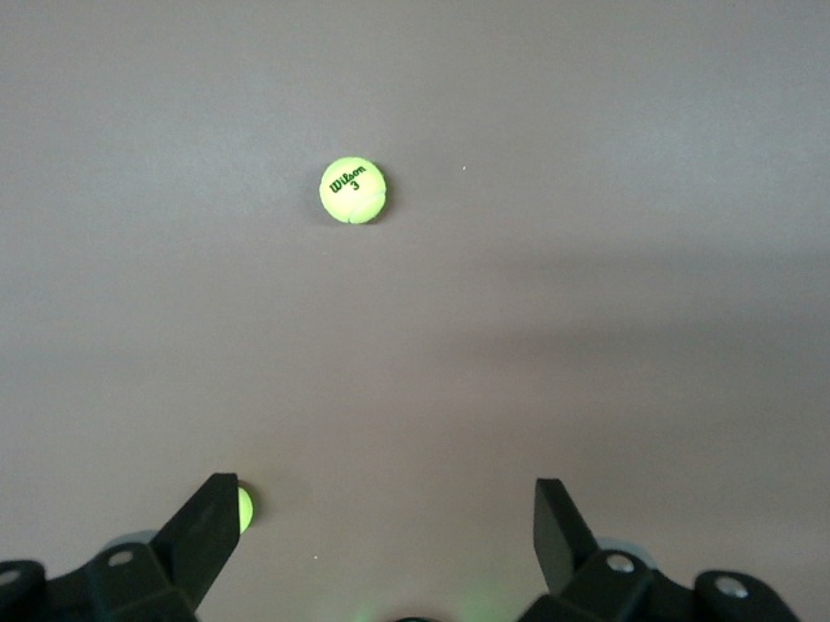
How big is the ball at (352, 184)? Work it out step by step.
Physical size ≈ 6.6 cm
Opposite edges: (352, 157), (352, 223)
Size in pixels = 223 − 157 = 66 px
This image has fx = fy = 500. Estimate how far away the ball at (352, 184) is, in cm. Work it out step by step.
Depth = focal length × physical size / size in pixels = 500 × 6.6 / 66 = 50.0 cm
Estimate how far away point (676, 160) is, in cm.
55.4
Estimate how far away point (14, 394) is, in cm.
61.3
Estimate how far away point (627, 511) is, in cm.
64.7
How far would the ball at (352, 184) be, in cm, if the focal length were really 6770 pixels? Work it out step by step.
Depth = focal length × physical size / size in pixels = 6770 × 6.6 / 66 = 677.0 cm
